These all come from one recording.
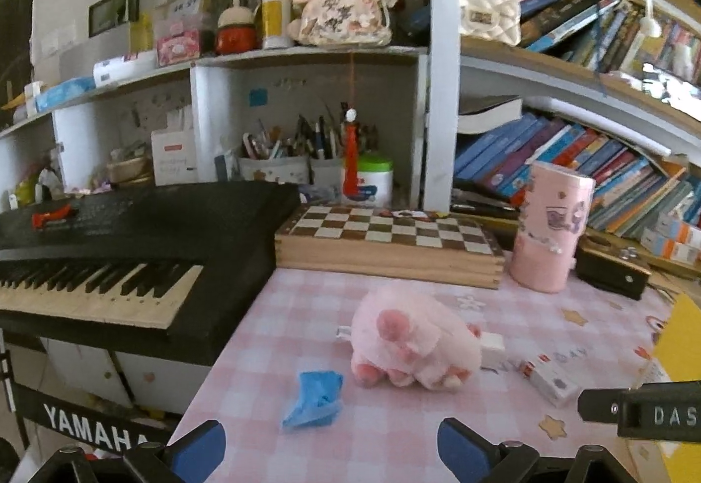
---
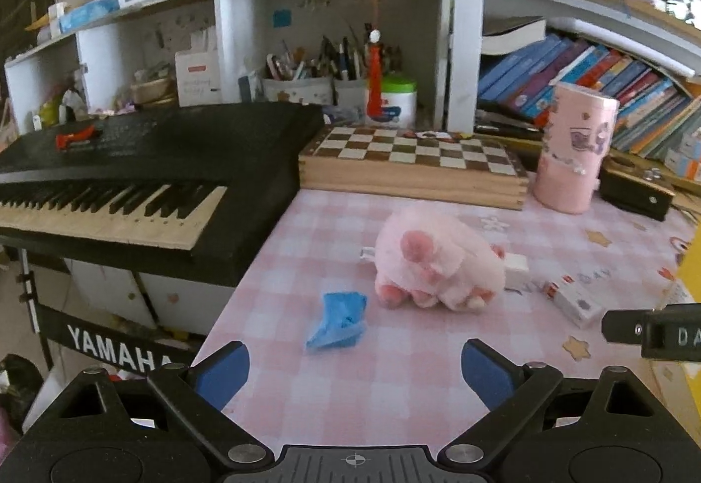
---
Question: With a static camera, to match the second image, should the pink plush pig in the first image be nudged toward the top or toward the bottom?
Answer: Toward the top.

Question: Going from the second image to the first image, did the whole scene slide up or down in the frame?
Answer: Down.

